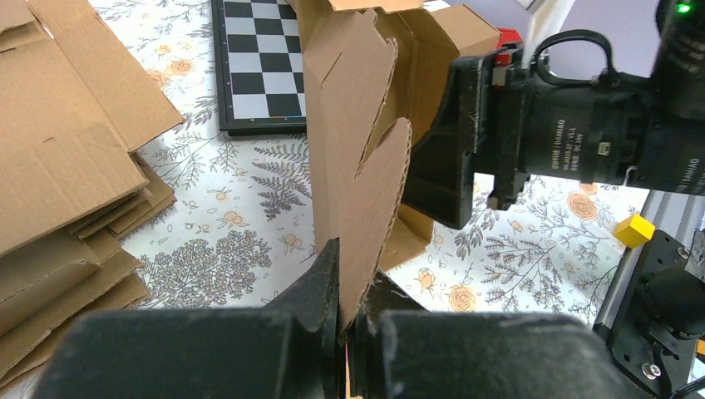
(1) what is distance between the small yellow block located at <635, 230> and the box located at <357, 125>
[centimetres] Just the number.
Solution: 42.8
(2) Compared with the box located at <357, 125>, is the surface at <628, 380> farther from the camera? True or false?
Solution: True.
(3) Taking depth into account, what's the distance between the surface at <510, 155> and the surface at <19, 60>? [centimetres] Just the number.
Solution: 41.4
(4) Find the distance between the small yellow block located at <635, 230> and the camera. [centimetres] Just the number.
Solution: 40.1
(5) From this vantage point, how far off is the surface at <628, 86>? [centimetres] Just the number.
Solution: 18.1
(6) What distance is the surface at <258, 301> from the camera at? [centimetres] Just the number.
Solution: 29.8
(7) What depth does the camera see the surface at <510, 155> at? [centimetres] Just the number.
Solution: 20.6
